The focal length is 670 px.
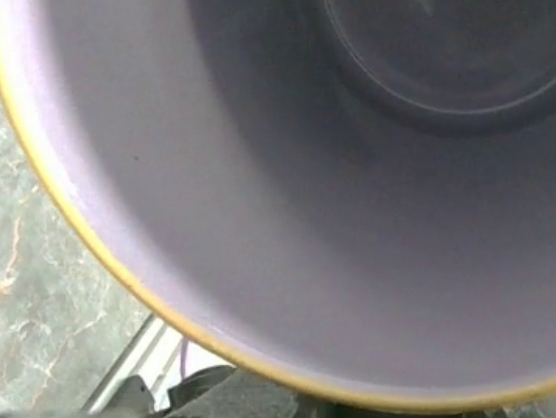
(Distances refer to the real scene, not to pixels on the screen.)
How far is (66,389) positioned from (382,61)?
51.0cm

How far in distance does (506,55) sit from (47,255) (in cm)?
55.8

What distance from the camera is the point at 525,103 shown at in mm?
124

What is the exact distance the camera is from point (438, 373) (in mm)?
71

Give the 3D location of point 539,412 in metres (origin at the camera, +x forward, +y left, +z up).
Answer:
(0.073, -0.030, -0.024)

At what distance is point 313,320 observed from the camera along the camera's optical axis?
0.264ft

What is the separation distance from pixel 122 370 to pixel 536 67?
1.941 feet

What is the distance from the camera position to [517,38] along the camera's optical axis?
0.404 ft

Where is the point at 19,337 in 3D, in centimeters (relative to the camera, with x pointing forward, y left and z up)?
(55.1, 18.9, -9.7)

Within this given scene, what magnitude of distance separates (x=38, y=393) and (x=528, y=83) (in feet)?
1.65

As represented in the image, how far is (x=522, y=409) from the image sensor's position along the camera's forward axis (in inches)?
2.91

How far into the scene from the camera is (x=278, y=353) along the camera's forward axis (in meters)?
0.07

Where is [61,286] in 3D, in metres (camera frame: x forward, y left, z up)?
(0.627, 0.181, -0.066)

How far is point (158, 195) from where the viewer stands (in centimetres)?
8.6

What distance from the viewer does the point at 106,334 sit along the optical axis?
2.170 ft

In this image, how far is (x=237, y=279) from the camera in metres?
0.08
